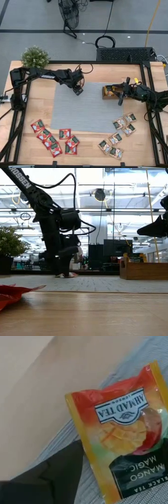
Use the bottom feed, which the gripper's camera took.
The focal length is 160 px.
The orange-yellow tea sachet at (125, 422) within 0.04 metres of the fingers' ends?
Yep

